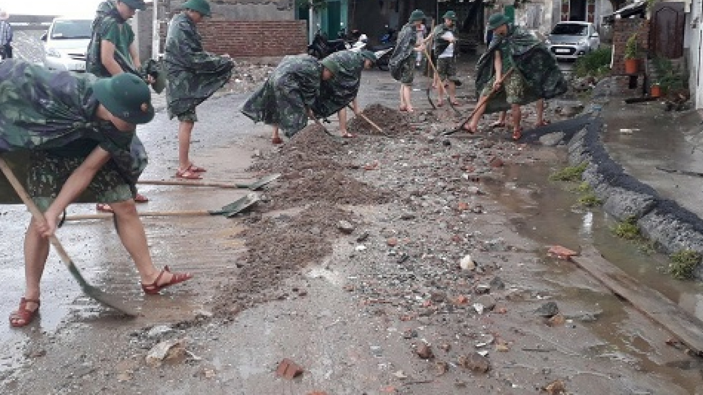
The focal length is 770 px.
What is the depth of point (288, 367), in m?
3.631
